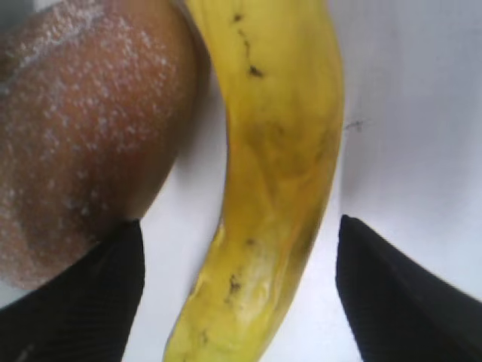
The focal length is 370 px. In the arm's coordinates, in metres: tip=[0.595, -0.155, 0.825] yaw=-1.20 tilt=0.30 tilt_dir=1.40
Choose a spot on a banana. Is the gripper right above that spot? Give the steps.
Banana: at (263, 173)
Where the gripper would land: (239, 244)
Offset right in the picture ≈ 0.008 m
Offset up in the picture ≈ 0.026 m
Picture right, in the arm's axes = (cos(yaw), sin(yaw)) = (cos(-1.20), sin(-1.20)) = (0.362, -0.932)
Picture up, in the arm's axes = (-sin(yaw), cos(yaw)) = (0.932, 0.362)
Move = offset right × picture right + offset up × picture up = 0.008 × (0.362, -0.932) + 0.026 × (0.932, 0.362) = (0.027, 0.002) m
New position = tip + move = (0.595, -0.155) + (0.027, 0.002) = (0.622, -0.153) m
Distance to move = √(0.027² + 0.002²) = 0.027 m
Lined up (within 0.02 m)? 0.027 ≥ 0.02, so no
